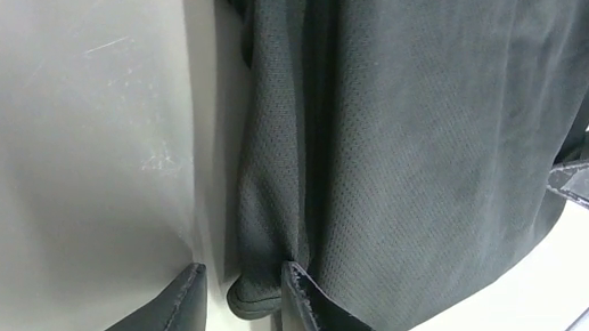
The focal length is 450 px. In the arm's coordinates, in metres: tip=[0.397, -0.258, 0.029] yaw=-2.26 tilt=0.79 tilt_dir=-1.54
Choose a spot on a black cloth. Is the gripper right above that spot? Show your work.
Black cloth: pixel (424, 73)
Spot straight below the gripper: (242, 273)
Gap right in the image ≈ 0.070 m
Gap up in the image ≈ 0.061 m
Image right, in the arm's axes = (cos(yaw), sin(yaw)) = (cos(-2.26), sin(-2.26)) = (-0.636, -0.772)
Image up, in the arm's axes = (-sin(yaw), cos(yaw)) = (0.772, -0.636)
Move = gap right * image right + gap up * image up = 0.070 * (-0.636, -0.772) + 0.061 * (0.772, -0.636) = (0.003, -0.093) m
Target = tip + move = (0.397, -0.258) + (0.003, -0.093) = (0.400, -0.351) m
Distance to move = sqrt(0.003^2 + (-0.093)^2) = 0.093 m
Lined up (within 0.02 m)? 0.093 >= 0.02, so no
